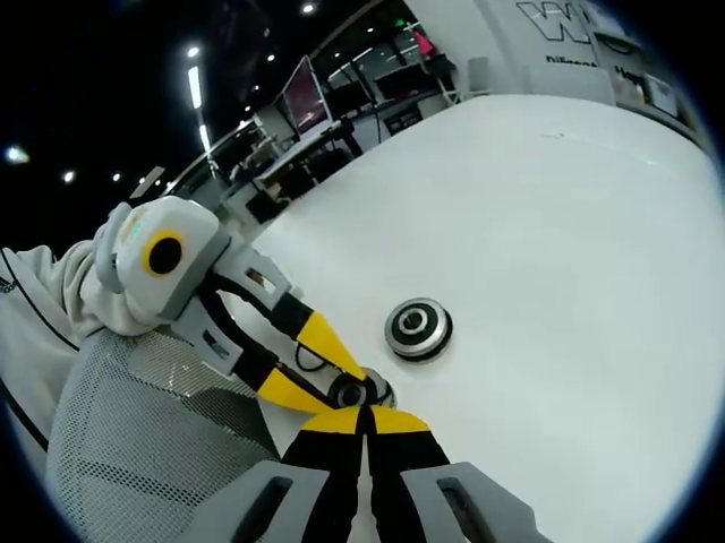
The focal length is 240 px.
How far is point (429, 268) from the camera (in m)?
0.20
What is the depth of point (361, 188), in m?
0.40
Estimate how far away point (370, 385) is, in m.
0.13
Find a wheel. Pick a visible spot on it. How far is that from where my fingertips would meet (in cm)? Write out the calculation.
Where the fingertips would meet: pixel (372, 396), depth: about 12.5 cm
Wheel: pixel (417, 327), depth: about 14.4 cm
Forward = object depth - fingertip depth = 14.4 - 12.5 = 1.9 cm
Right of the fingertips: about 2.8 cm
Down from the fingertips: about -3.7 cm
Straight-line distance = sqrt(forward^2 + right^2 + down^2) = sqrt(1.9^2 + 2.8^2 + (-3.7)^2) = 5.0 cm
